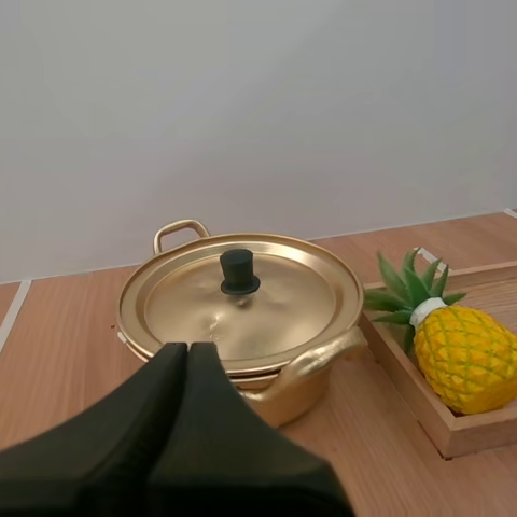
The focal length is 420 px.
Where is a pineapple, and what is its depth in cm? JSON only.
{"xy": [475, 363], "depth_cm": 24.0}
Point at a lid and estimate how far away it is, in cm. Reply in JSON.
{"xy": [262, 295], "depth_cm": 28.5}
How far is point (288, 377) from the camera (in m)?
0.213
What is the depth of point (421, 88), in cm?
46.3
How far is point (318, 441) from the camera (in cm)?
27.0
